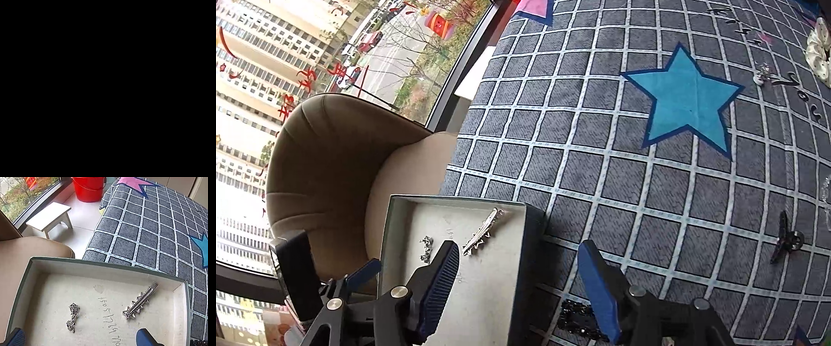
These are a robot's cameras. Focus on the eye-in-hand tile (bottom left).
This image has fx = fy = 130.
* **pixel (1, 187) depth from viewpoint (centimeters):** 57
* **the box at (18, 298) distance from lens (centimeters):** 12
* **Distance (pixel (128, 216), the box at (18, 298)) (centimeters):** 25
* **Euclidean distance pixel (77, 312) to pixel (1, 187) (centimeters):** 90
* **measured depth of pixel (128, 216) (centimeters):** 27
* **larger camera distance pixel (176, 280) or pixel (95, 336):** pixel (176, 280)
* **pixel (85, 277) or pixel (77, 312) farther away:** pixel (85, 277)
